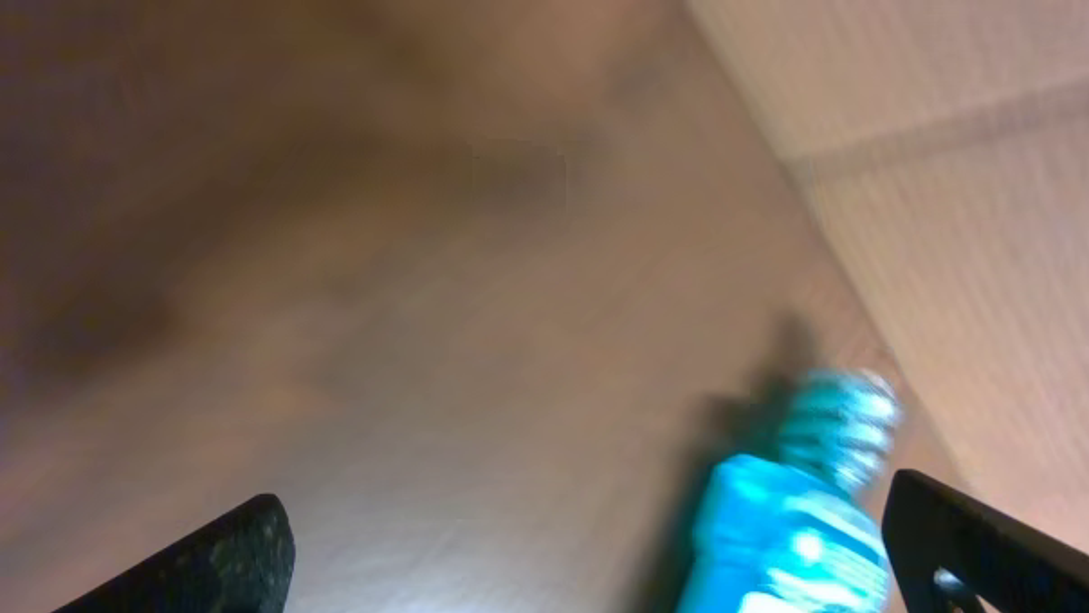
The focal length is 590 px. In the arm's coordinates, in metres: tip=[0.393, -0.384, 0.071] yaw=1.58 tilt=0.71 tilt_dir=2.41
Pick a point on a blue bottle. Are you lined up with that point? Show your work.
Blue bottle: at (792, 539)
Spot straight below the gripper: (429, 463)
Gap right in the image ≈ 0.103 m
Gap up in the image ≈ -0.026 m
Image right, in the arm's axes = (cos(yaw), sin(yaw)) = (cos(1.58), sin(1.58)) = (-0.009, 1.000)
Image up, in the arm's axes = (-sin(yaw), cos(yaw)) = (-1.000, -0.009)
Move = gap right × image right + gap up × image up = 0.103 × (-0.009, 1.000) + (-0.026) × (-1.000, -0.009) = (0.025, 0.103) m
Goal = tip + move = (0.393, -0.384) + (0.025, 0.103) = (0.418, -0.281) m
Length of the move = √(0.025² + 0.103²) = 0.106 m
Lined up (within 0.02 m)? 0.106 ≥ 0.02, so no
